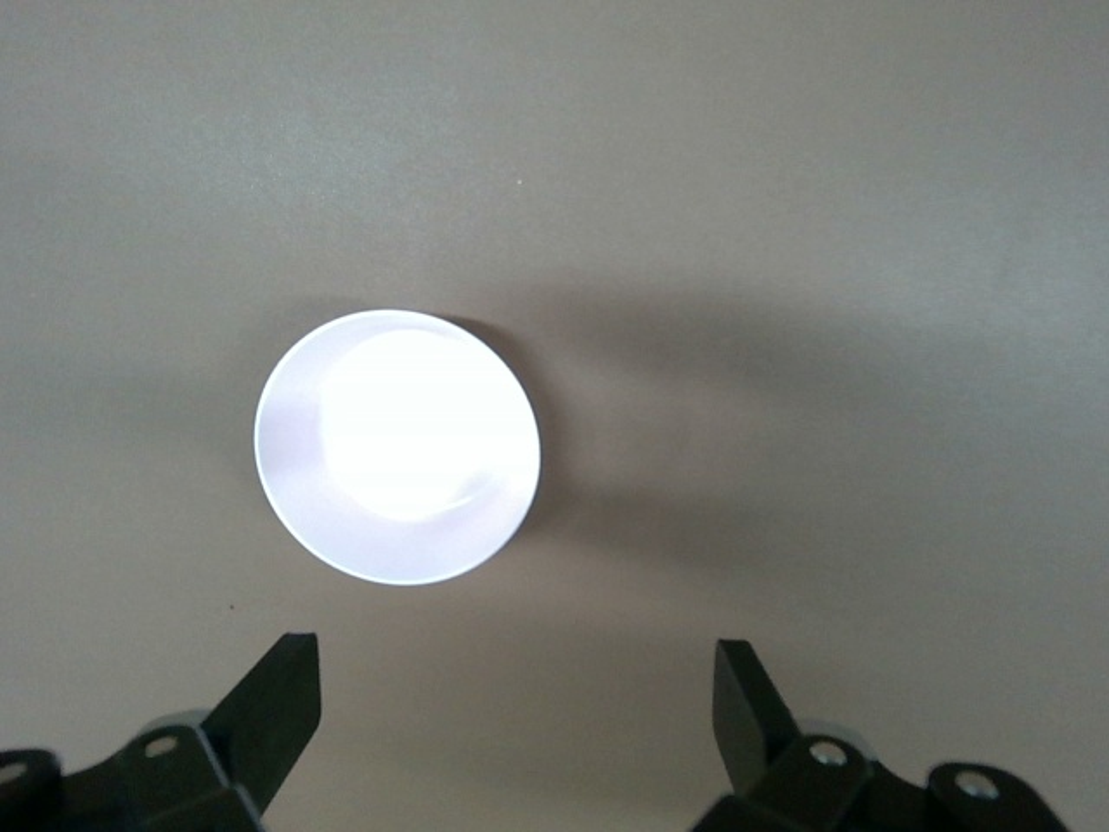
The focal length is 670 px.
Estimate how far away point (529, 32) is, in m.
0.283
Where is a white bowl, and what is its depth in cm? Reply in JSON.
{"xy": [399, 434], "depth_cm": 32.4}
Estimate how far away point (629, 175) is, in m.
0.297
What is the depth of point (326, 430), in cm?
32.1
